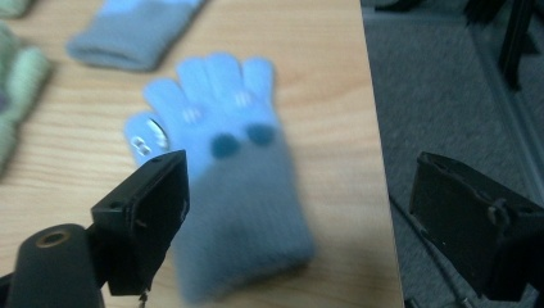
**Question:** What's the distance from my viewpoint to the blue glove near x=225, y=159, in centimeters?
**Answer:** 13.1 centimeters.

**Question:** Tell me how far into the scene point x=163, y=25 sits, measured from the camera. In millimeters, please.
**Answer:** 180 millimeters.

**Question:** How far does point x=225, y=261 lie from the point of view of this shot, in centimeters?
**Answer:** 10.8 centimeters.

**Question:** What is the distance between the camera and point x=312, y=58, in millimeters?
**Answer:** 179 millimeters.

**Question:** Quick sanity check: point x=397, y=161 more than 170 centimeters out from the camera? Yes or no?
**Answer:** No.

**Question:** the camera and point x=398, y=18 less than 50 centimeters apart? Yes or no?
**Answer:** No.

